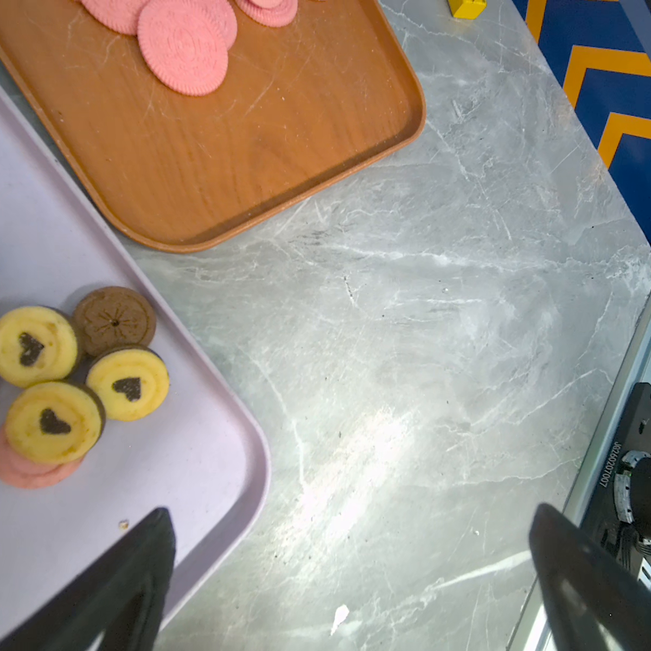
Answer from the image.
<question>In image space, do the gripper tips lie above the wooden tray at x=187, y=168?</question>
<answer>No.</answer>
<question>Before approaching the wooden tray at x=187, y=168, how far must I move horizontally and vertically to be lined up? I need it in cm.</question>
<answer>Move 8.8 cm left and 6.8 cm up.</answer>
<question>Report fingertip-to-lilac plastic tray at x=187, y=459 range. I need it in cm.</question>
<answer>Estimated at 11.1 cm.</answer>
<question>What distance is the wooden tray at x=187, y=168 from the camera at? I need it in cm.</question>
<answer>19.1 cm, roughly.</answer>
